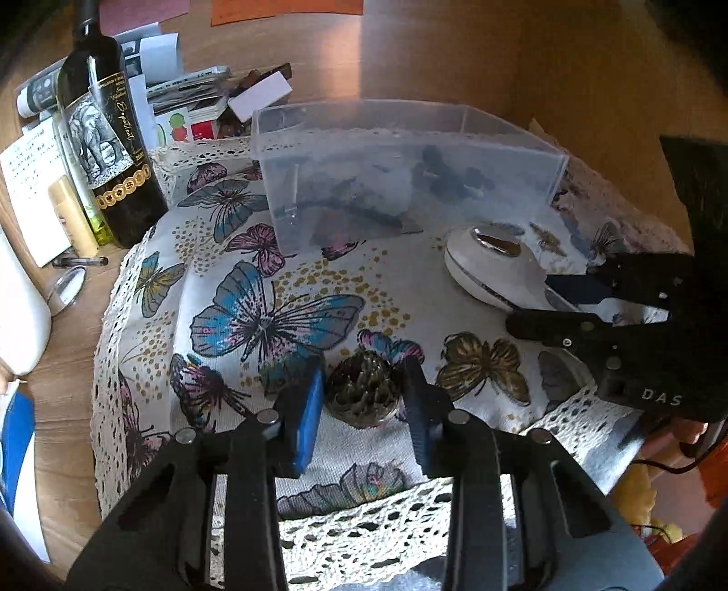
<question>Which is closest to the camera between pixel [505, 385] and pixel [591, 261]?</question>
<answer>Pixel [505, 385]</answer>
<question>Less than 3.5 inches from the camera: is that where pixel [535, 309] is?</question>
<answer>No</answer>
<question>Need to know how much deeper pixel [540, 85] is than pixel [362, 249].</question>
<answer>5.3 inches</answer>
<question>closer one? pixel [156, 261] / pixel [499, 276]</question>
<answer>Pixel [499, 276]</answer>
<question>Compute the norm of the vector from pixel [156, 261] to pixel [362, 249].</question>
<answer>6.3 inches</answer>
